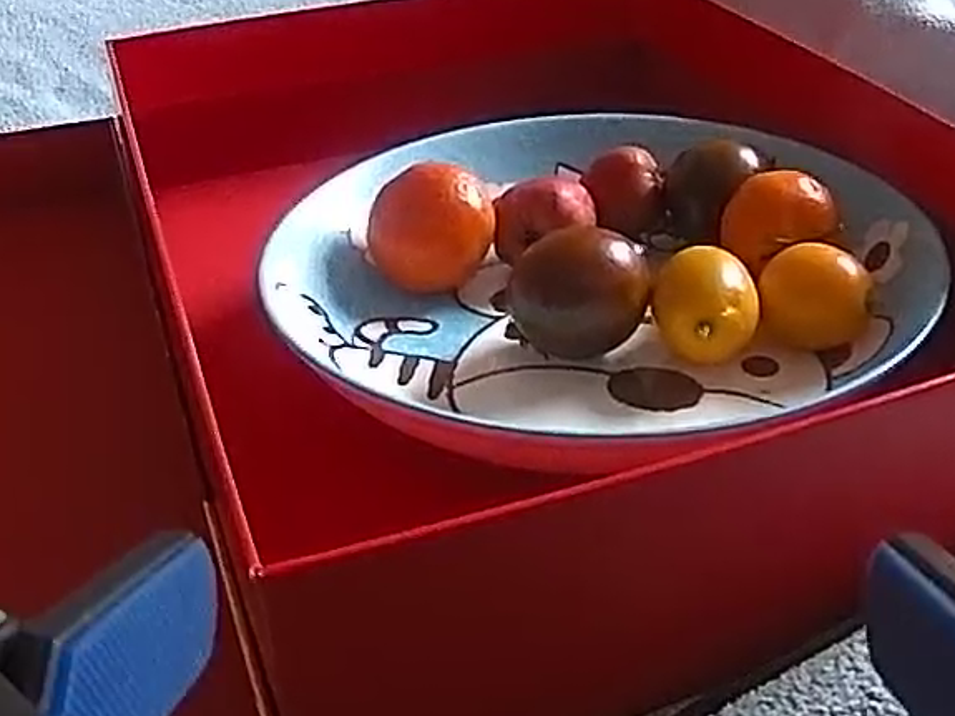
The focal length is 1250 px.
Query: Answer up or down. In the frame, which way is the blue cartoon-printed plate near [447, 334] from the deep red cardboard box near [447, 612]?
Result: up
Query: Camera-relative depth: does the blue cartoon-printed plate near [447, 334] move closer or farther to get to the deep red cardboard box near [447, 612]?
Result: closer
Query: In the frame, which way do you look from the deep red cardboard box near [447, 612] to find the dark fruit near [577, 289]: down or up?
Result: up
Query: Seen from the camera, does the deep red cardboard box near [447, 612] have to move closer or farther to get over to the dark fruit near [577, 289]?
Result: farther
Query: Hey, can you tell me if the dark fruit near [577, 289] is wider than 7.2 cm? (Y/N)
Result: N
